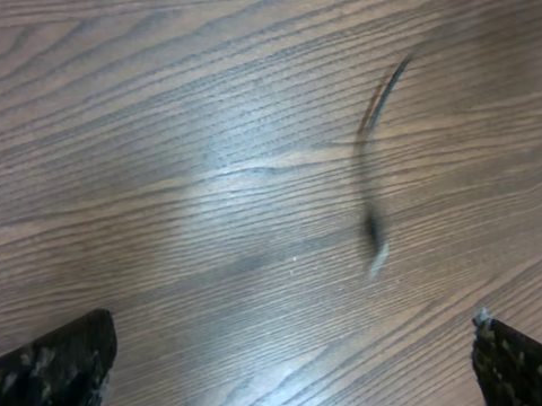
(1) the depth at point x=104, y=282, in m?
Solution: 0.270 m
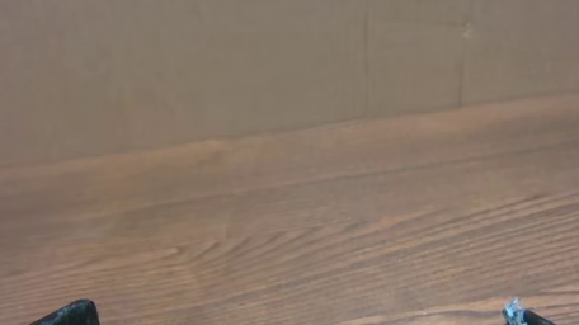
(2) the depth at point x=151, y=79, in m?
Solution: 0.590 m
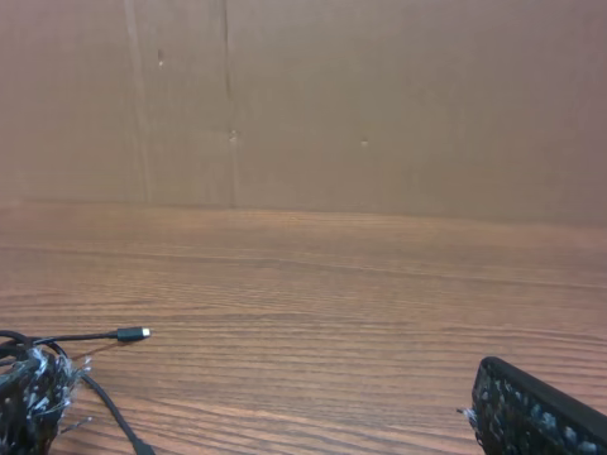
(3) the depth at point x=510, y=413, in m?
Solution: 0.083 m
